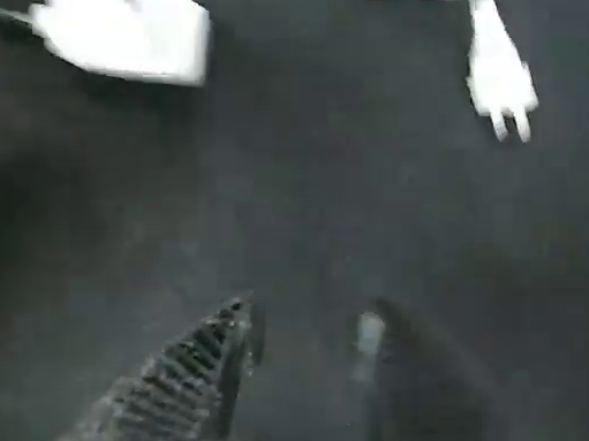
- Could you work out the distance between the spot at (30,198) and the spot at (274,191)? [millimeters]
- Best guess: 102 millimeters.
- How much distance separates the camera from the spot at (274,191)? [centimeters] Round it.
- I'd estimate 23 centimeters.
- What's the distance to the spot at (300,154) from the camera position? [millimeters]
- 225 millimeters, roughly.
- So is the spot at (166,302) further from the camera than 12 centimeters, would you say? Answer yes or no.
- yes
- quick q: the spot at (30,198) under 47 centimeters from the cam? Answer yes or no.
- yes
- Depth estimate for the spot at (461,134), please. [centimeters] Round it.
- Looks like 23 centimeters.
